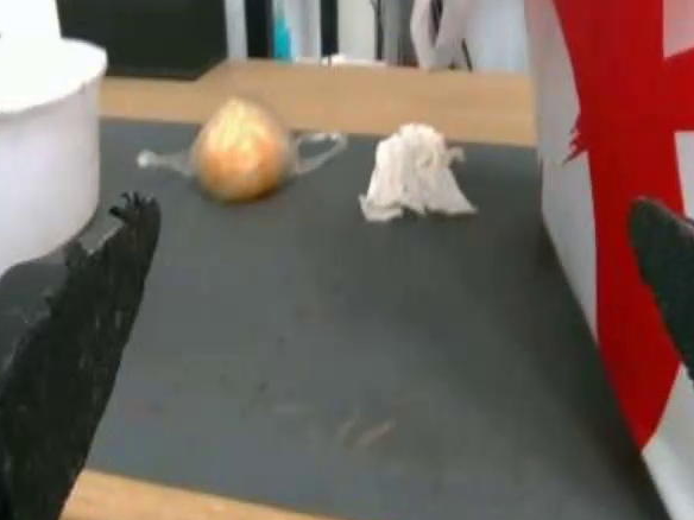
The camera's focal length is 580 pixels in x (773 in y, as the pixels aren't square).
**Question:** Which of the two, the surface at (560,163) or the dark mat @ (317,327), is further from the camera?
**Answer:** the dark mat @ (317,327)

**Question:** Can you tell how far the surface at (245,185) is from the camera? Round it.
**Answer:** 0.49 m

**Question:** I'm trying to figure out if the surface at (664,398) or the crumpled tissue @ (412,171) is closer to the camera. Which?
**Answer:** the surface at (664,398)

